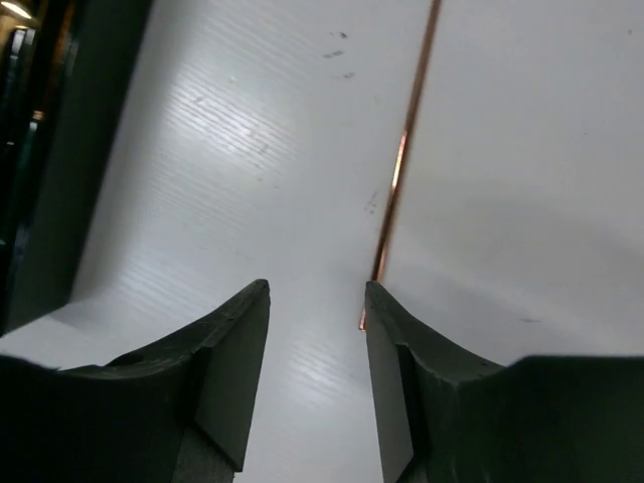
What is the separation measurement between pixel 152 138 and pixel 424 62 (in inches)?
6.42

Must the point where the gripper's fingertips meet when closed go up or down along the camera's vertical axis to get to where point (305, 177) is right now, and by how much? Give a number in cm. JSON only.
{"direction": "up", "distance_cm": 5.5}

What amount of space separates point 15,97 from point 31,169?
0.040 meters

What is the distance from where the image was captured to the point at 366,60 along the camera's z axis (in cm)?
22.1

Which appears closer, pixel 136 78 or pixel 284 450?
pixel 136 78

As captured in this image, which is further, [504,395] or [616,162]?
[616,162]

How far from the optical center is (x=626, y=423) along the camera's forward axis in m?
0.030

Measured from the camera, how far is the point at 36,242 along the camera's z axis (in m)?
0.198

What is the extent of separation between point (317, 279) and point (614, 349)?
18.9 cm

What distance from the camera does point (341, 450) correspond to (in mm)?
259

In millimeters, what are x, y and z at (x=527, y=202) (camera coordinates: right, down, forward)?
(115, -21, 230)

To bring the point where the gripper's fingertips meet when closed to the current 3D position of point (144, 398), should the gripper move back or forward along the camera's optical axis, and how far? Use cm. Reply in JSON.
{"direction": "back", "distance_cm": 9.7}

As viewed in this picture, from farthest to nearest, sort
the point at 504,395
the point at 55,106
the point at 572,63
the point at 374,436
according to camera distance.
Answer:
the point at 374,436, the point at 572,63, the point at 55,106, the point at 504,395

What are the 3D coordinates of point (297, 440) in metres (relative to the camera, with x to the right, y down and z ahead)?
(-0.022, 0.133, 0.259)

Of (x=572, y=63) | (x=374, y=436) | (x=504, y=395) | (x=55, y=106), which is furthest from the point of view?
(x=374, y=436)

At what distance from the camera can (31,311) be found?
214mm

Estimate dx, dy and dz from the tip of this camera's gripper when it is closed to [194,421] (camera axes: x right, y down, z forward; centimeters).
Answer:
(-1.9, 1.4, -7.9)

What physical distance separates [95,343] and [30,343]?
1.70 inches

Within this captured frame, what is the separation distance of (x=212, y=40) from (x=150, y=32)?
3.6 centimetres

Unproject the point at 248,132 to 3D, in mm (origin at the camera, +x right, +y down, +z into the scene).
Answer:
(-48, -62, 230)

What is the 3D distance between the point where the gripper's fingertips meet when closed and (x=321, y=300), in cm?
9.7

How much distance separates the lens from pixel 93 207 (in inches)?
9.38

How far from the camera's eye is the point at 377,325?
10.3 centimetres

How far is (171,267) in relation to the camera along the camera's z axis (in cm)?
24.4

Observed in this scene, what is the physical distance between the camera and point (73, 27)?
175 millimetres

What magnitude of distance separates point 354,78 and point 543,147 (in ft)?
0.378

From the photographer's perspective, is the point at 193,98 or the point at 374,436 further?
the point at 374,436
